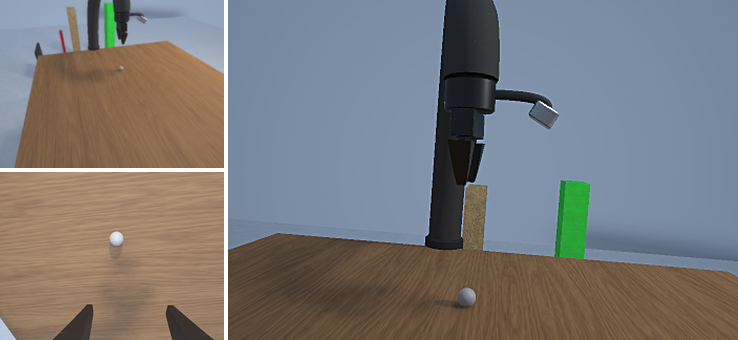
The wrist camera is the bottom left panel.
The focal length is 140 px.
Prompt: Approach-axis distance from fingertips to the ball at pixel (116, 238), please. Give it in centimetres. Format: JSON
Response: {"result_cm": 15.3}

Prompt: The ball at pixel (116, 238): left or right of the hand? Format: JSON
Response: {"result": "left"}

